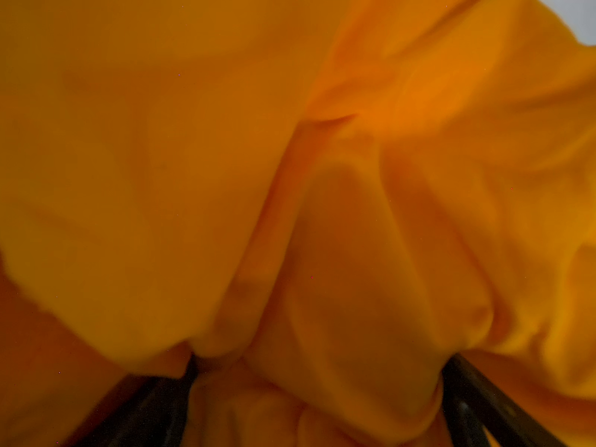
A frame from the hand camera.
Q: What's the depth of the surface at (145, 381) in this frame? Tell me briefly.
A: Approximately 8.4 cm.
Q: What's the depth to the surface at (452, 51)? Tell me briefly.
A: Roughly 7.5 cm.
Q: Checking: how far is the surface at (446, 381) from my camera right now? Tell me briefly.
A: Estimated at 8.2 cm.
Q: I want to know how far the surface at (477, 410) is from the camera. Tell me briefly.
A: Approximately 6.8 cm.
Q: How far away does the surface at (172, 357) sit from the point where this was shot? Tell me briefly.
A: Estimated at 8.8 cm.
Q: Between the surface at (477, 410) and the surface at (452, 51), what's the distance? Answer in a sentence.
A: It comes to 9.9 cm.
